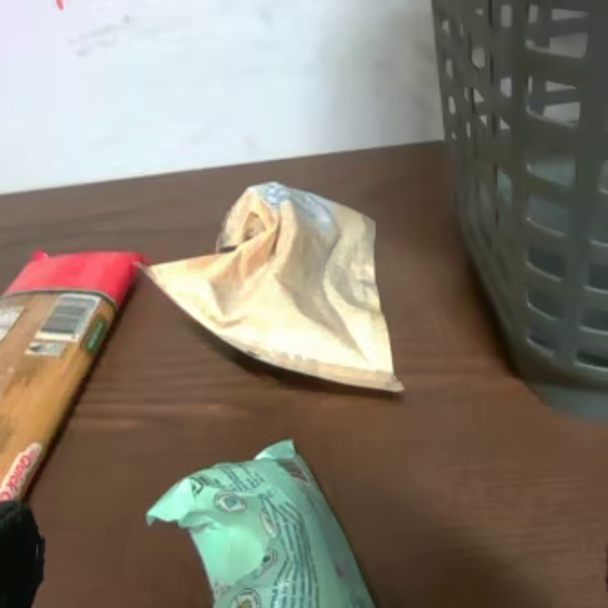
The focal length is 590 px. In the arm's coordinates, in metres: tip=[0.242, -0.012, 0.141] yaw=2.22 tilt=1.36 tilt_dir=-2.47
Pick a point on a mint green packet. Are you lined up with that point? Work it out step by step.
Mint green packet: at (291, 598)
Where the gripper would land if lowered vertically: below the picture
Offset right in the picture ~ -0.021 m
Offset up in the picture ~ 0.046 m
Picture right, in the arm's axes = (cos(yaw), sin(yaw)) = (cos(2.22), sin(2.22)) = (-0.605, 0.797)
Picture up, in the arm's axes = (-sin(yaw), cos(yaw)) = (-0.797, -0.605)
Move = offset right * picture right + offset up * picture up = -0.021 * (-0.605, 0.797) + 0.046 * (-0.797, -0.605) = (-0.024, -0.045) m
New position = tip + move = (0.242, -0.012) + (-0.024, -0.045) = (0.218, -0.057) m
Length of the move = sqrt((-0.024)**2 + (-0.045)**2) = 0.051 m
Lined up (within 0.02 m)? 0.051 >= 0.02, so no
